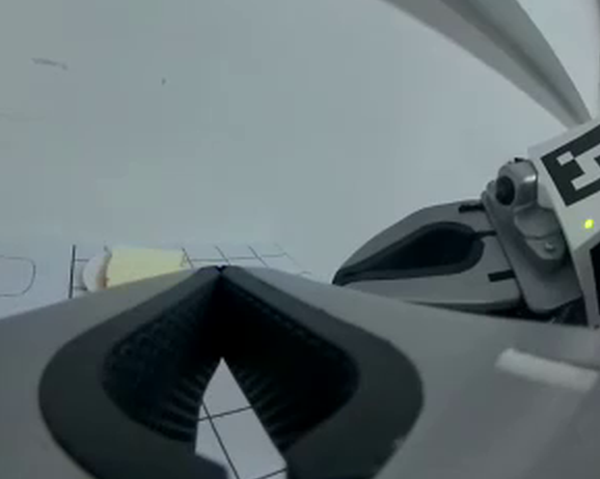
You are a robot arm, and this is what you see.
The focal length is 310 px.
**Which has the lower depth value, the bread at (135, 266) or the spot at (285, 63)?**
Going with the bread at (135, 266).

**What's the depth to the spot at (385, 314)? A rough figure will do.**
Close to 9 cm.

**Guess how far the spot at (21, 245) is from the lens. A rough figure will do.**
37 cm.

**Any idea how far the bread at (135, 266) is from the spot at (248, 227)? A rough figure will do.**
That's roughly 26 cm.

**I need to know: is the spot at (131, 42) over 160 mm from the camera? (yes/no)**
yes

